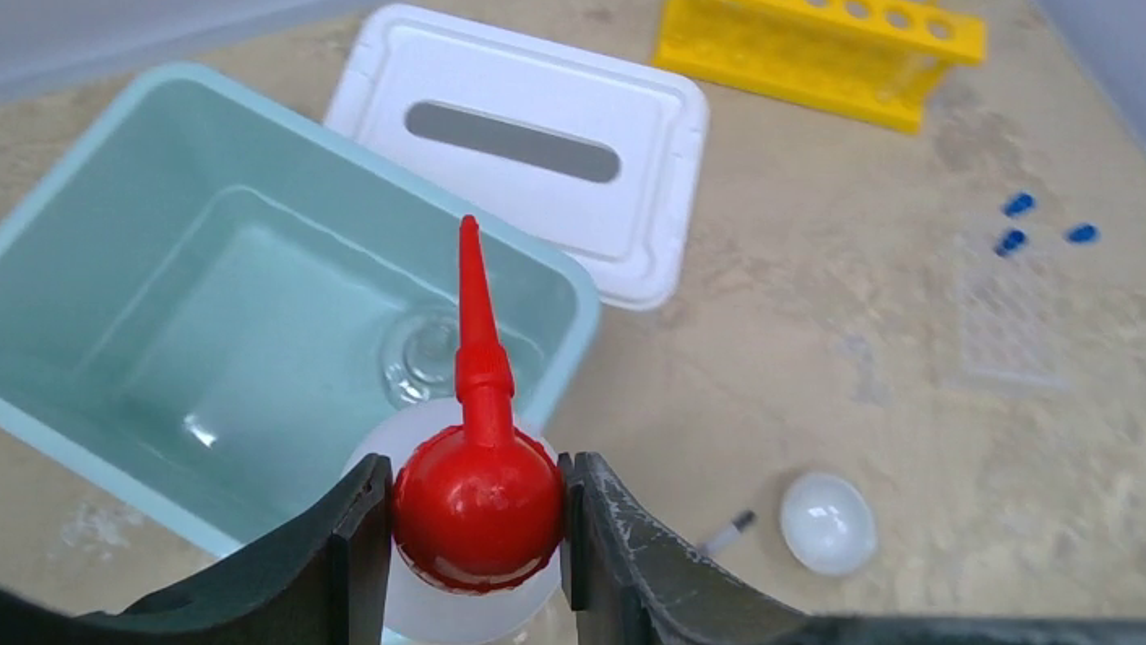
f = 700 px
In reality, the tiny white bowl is 67 mm wide.
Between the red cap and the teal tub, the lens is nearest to the red cap.
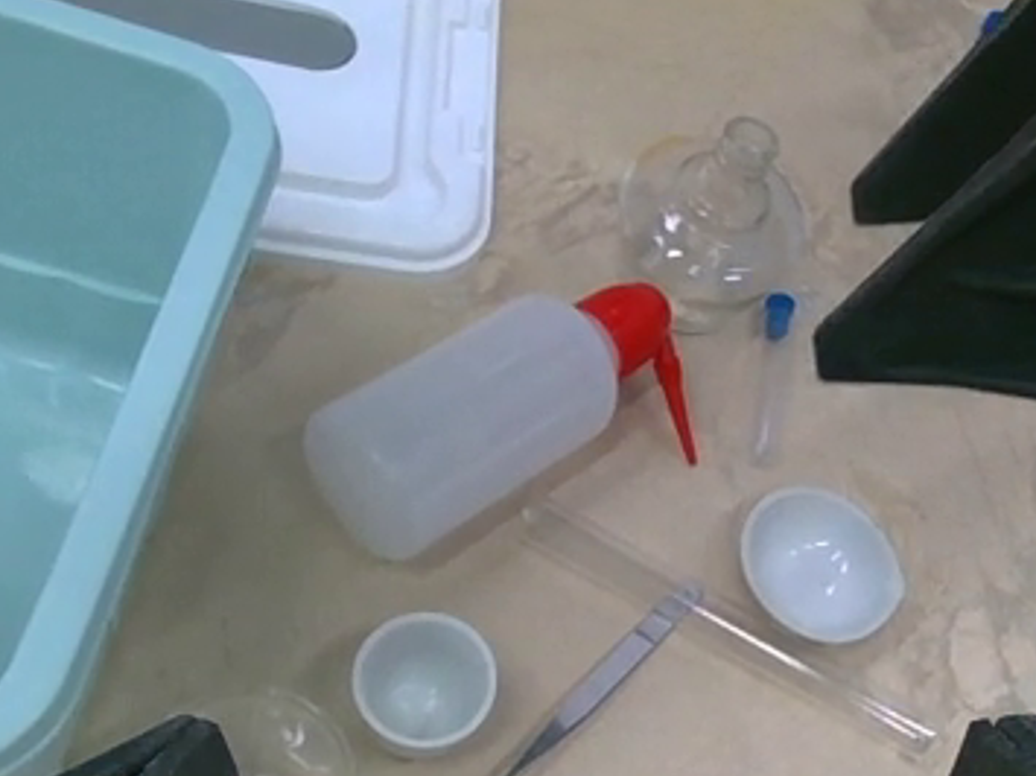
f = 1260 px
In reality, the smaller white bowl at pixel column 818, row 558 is 65 mm wide.
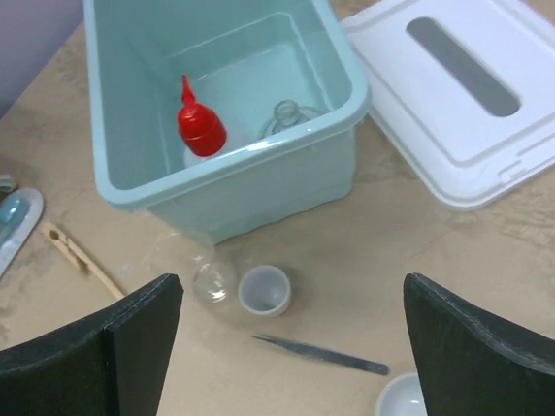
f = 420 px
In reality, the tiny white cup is 46 mm wide.
